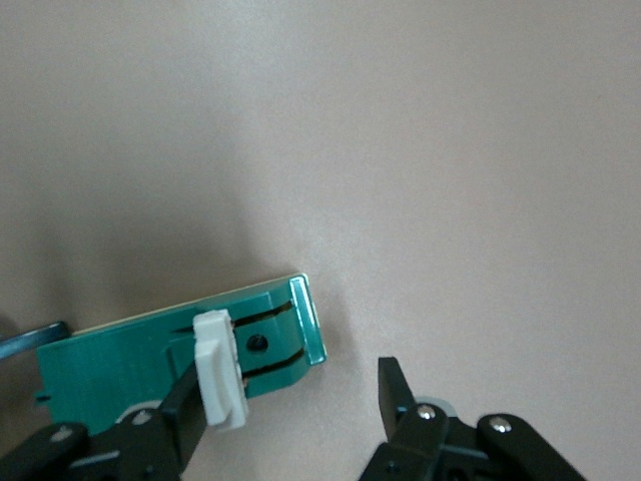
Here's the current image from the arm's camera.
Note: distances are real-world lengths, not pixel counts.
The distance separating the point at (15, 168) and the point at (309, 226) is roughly 15.1 centimetres.
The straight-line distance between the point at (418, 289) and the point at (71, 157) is 19.8 centimetres.
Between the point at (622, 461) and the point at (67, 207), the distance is 35.0 centimetres.
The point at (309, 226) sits 21.5 centimetres from the camera.
